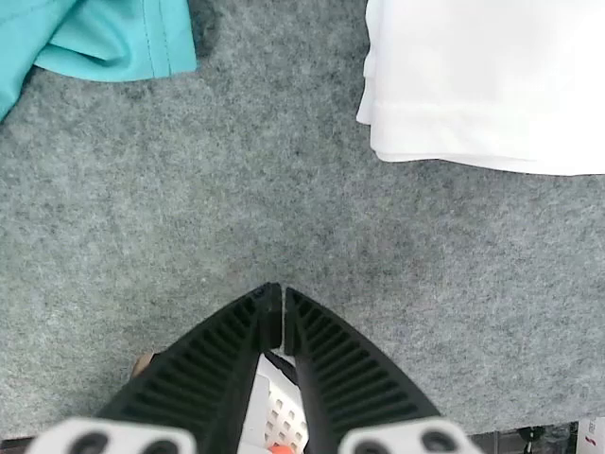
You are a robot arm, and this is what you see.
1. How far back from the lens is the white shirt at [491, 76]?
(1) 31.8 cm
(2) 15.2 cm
(2) 15.2 cm
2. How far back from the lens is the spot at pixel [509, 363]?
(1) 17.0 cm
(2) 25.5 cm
(2) 25.5 cm
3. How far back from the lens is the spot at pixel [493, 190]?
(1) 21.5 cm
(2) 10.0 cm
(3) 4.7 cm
(1) 21.5 cm
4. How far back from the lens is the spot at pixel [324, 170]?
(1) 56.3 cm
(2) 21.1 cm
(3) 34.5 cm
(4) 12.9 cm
(2) 21.1 cm
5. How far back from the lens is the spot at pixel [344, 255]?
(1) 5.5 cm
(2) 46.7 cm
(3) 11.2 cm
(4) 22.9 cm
(4) 22.9 cm
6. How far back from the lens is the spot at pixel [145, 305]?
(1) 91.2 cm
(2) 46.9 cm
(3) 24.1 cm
(3) 24.1 cm
